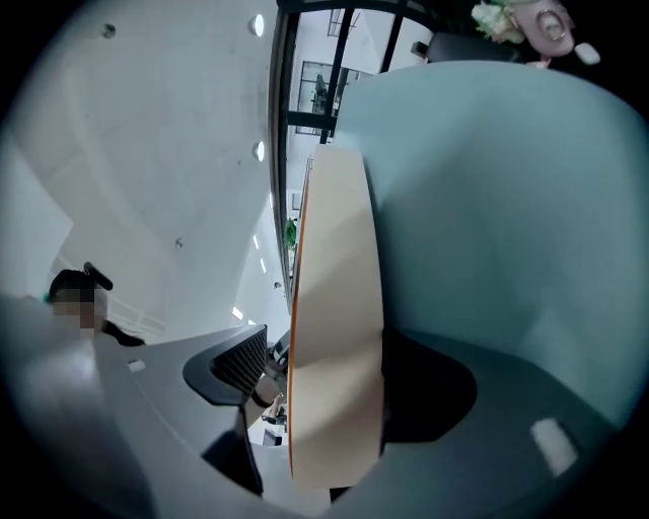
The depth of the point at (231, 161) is 11.3 ft.
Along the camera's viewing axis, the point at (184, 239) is 7.7 ft out.
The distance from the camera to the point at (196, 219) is 8.6 ft.
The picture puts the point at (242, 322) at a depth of 16.4 ft.
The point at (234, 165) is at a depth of 11.8 ft.
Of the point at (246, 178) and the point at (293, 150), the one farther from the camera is the point at (293, 150).
